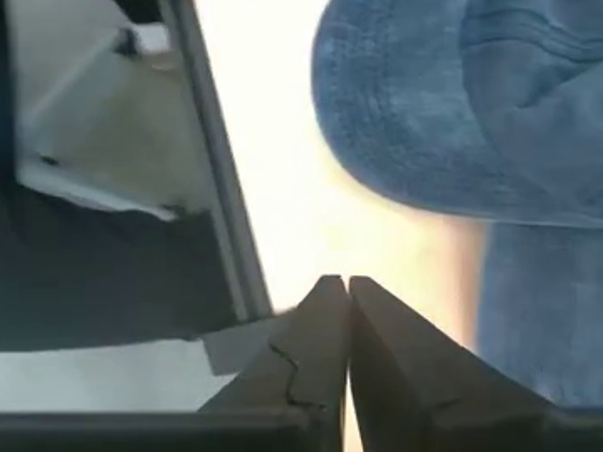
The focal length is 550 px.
1. Check whether the denim hat at (553, 120) sits less than 28 centimetres away from the jaw tips.
1: Yes 2: No
1: Yes
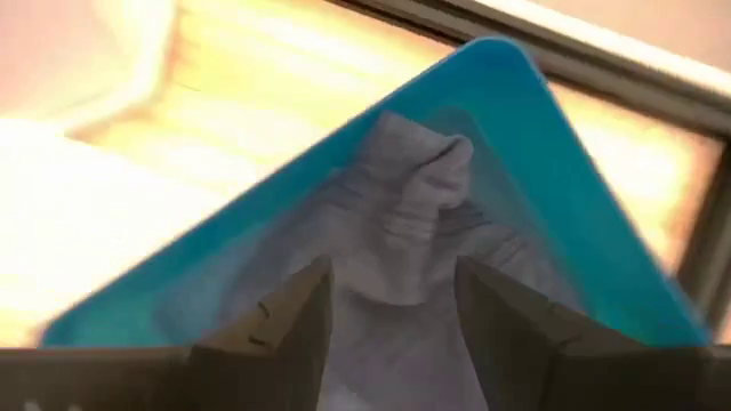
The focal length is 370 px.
2. Check whether the blue hat at (399, 263) sits less than 4.4 centimetres away from the jaw tips.
1: No 2: Yes
1: No
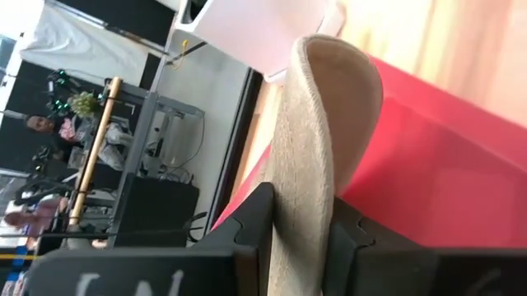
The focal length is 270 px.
3. Check whether the tan hat brim at (317, 131) sits less than 2 centimetres away from the jaw tips.
1: No 2: Yes
1: No
